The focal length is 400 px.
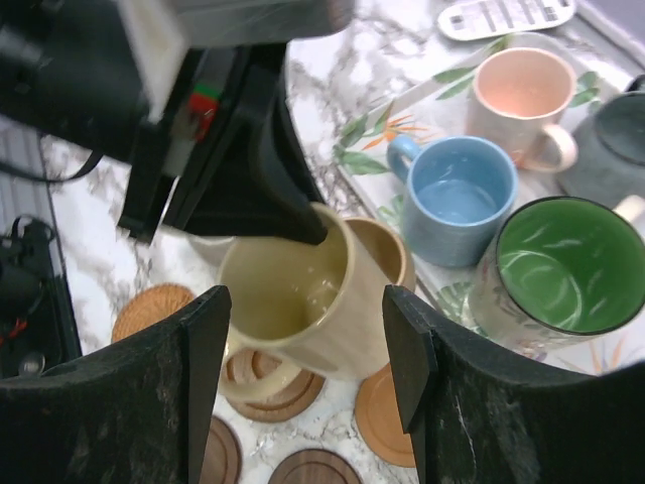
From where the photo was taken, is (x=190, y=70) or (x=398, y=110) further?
(x=398, y=110)

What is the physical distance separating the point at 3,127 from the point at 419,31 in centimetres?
62.4

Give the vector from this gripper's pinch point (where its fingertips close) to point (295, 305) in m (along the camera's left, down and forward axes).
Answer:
(0.012, 0.021, 0.109)

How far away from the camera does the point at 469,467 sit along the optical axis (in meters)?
0.07

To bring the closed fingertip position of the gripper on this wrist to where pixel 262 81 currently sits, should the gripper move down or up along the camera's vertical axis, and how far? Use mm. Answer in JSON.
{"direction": "up", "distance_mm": 70}

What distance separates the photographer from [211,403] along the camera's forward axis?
12.2cm

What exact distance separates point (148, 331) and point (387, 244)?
259 mm

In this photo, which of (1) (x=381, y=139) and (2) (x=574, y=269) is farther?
(1) (x=381, y=139)

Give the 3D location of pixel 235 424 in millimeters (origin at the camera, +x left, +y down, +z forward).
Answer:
(85, 173, 379)

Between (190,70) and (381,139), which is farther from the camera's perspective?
(381,139)

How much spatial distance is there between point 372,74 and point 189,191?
17.07 inches

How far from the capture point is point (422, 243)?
1.244 ft

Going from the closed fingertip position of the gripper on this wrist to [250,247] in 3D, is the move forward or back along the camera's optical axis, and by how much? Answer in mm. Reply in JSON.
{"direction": "forward", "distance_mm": 77}

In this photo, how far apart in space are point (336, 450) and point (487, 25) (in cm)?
52.3

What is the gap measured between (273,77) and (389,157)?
29.2cm

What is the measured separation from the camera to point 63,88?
126mm

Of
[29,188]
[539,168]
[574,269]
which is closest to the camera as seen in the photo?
[574,269]

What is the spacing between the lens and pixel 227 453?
362 millimetres

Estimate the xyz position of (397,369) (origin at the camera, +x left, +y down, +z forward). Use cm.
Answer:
(-2.3, 4.0, 12.5)

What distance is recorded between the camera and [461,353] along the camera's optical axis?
8.1cm

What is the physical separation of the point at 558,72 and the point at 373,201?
0.21 meters

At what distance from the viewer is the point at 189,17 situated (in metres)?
0.09

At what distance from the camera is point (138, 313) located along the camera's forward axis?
43.4cm

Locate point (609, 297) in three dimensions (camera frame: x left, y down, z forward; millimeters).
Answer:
(-216, 41, 298)

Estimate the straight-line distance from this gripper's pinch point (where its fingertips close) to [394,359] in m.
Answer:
0.04

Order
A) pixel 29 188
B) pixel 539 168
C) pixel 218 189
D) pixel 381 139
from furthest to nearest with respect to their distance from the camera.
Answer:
1. pixel 29 188
2. pixel 381 139
3. pixel 539 168
4. pixel 218 189

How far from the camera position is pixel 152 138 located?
0.12m
